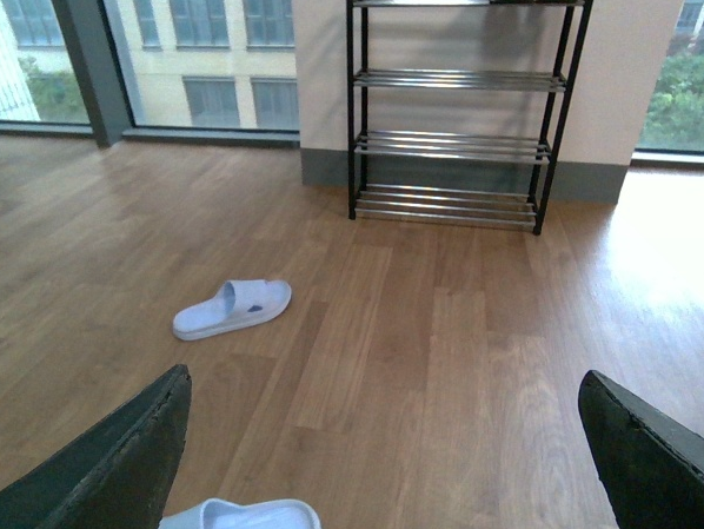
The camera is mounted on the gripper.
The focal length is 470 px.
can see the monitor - No
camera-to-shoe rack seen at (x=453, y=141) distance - 1.34 m
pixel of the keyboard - Keyboard not visible
